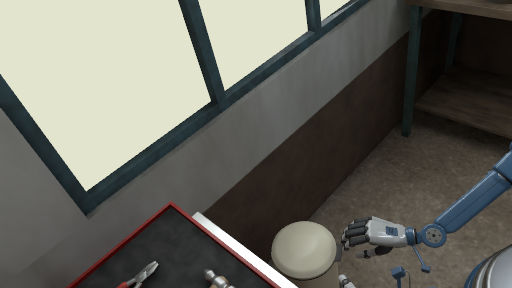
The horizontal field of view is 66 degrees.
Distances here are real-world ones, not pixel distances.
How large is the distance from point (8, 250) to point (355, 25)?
4.791 ft

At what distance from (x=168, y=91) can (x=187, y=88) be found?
0.229 feet

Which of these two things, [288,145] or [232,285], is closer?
[232,285]

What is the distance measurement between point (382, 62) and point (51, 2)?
5.095 ft

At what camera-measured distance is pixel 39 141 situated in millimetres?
914

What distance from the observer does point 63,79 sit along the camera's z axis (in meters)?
0.94

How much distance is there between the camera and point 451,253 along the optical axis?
5.724 feet

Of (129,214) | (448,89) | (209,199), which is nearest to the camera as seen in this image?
(129,214)

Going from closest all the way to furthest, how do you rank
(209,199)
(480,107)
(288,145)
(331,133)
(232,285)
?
(232,285)
(209,199)
(288,145)
(331,133)
(480,107)

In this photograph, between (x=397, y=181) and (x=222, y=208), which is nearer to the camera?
(x=222, y=208)

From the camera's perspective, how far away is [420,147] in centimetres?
224.2

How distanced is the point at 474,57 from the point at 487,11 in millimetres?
843

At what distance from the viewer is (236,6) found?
1.25m

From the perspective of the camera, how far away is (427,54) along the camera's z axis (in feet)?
7.72

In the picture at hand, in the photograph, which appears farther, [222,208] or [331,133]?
[331,133]

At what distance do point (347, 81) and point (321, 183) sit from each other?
0.53 meters

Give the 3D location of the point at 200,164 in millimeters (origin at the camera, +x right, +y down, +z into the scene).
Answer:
(-184, 68, 1300)

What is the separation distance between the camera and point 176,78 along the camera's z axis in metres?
1.18

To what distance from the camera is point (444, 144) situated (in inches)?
87.56

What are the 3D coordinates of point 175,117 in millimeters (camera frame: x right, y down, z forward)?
(-253, -83, 1234)

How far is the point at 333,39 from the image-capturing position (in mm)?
1586

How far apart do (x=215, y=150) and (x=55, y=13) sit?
0.63 meters

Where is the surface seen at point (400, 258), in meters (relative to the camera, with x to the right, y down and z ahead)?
(0.653, 0.518, 1.773)
